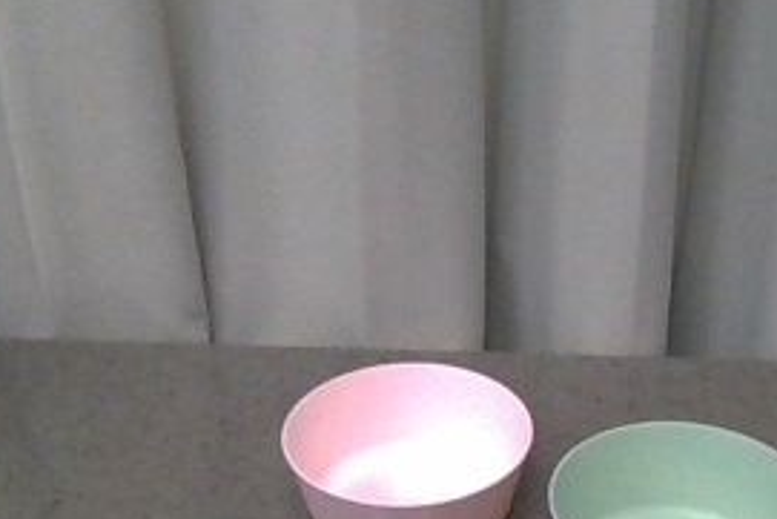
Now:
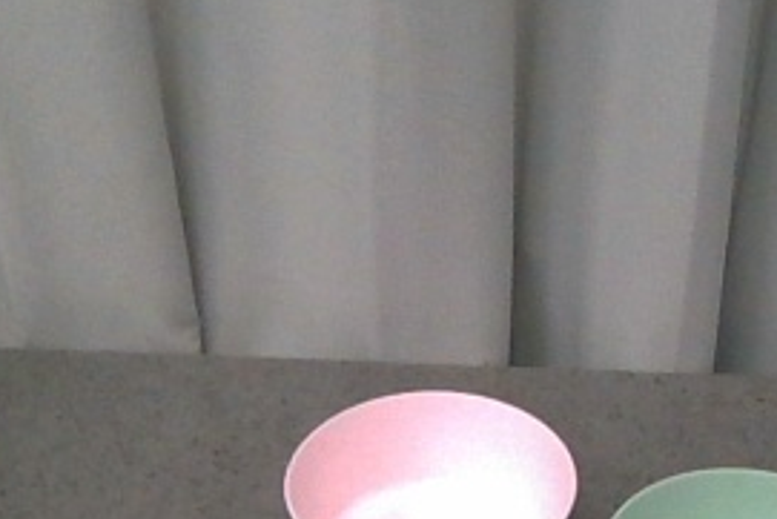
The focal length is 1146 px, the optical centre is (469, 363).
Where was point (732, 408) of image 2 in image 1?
[679, 385]
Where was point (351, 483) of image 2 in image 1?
[339, 436]
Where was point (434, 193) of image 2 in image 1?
[413, 195]
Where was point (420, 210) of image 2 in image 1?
[401, 210]
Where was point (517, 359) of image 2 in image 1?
[491, 345]
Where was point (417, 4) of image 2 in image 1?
[396, 29]
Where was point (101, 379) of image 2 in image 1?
[121, 364]
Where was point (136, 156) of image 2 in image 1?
[153, 164]
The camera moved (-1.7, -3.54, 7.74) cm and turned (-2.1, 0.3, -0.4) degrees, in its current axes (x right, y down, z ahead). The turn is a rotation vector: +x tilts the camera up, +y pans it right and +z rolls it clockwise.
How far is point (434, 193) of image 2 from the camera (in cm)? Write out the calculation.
In image 1: (413, 195)
Lens distortion: small
Corrected for the turn = (413, 195) rotated by (2.1, -0.3, 0.4) degrees = (408, 151)
Shift in y = 151 - 193 = -42 px
Pixels from centre = 151 - 363 = -212 px
Depth = (focal length * move down - pixels from centre * move ahead) / shift = (1146 * (-3.54) - (-212) * 7.74) / (-42) = (-4056.84 - (-1640.88)) / (-42) = -2415.96 / (-42) = 57.5 cm
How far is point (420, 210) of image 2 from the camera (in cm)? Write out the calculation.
In image 1: (401, 210)
Lens distortion: small
Corrected for the turn = (401, 210) rotated by (2.1, -0.3, 0.4) degrees = (396, 166)
Shift in y = 166 - 210 = -44 px
Pixels from centre = 166 - 363 = -197 px
Depth = (focal length * move down - pixels from centre * move ahead) / shift = (1146 * (-3.54) - (-197) * 7.74) / (-44) = (-4056.84 - (-1524.78)) / (-44) = -2532.06 / (-44) = 57.5 cm
